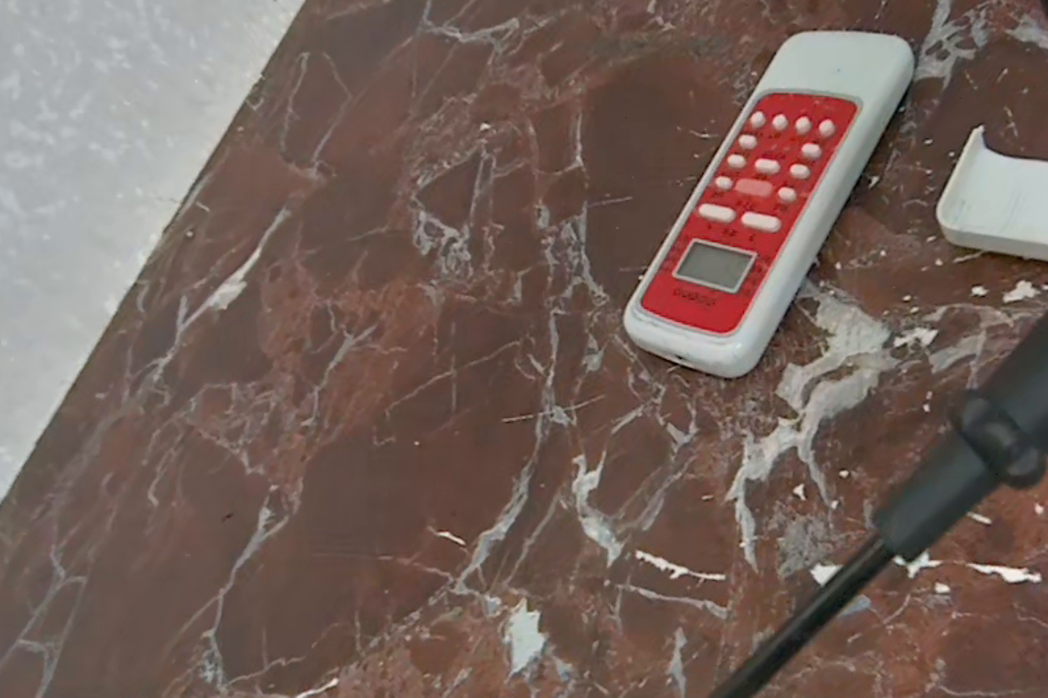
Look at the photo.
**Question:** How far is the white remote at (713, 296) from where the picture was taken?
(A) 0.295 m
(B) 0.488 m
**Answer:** A

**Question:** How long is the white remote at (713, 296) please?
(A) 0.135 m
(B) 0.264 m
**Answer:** A

